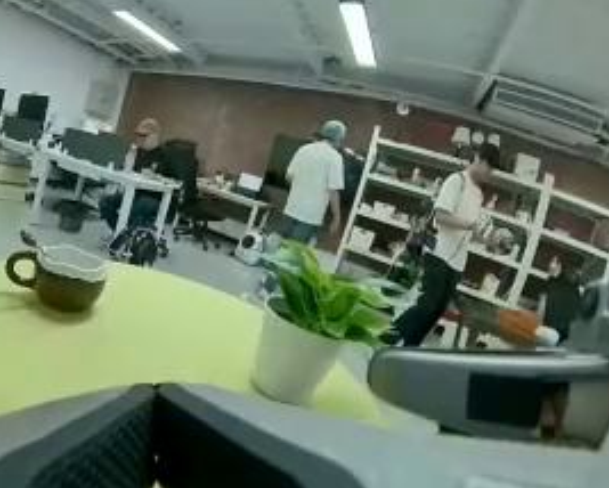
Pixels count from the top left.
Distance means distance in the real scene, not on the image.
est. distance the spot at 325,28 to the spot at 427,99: 1.6 metres
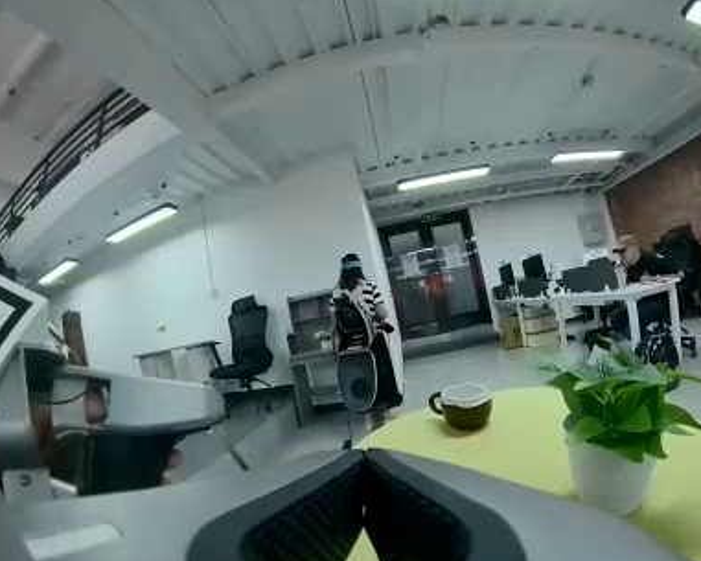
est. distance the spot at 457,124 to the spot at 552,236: 2.8 metres
